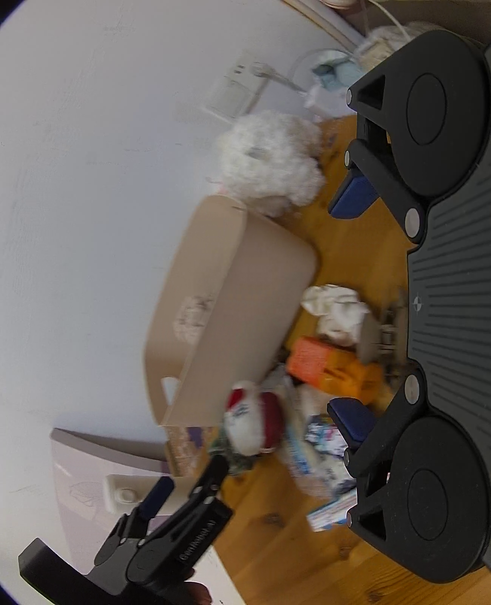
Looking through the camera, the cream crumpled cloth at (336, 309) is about 24.1 cm away.
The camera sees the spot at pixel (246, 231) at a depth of 26.5 cm.
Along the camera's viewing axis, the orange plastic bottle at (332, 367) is 22.3 cm out.
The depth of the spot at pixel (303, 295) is 33.2 cm.
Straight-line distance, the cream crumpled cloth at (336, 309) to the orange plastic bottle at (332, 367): 5.2 cm.
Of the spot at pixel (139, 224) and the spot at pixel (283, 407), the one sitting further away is the spot at pixel (139, 224).
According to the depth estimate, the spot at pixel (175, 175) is 48.0 cm from the camera.
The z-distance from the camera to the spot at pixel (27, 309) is 42.0 cm.
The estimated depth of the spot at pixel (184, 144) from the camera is 46.3 cm.
